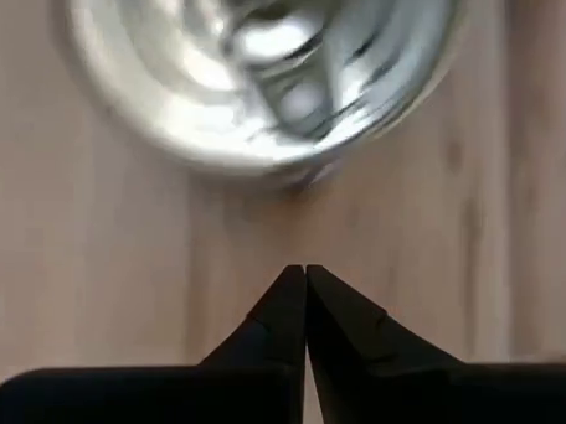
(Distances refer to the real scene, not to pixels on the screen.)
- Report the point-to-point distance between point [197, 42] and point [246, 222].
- ~0.057m
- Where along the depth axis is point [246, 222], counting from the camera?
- ~0.121m
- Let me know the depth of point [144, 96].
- ~0.123m
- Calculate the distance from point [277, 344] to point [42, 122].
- ~0.108m
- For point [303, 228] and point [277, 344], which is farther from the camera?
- point [303, 228]
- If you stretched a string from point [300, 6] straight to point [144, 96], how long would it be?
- ~0.055m
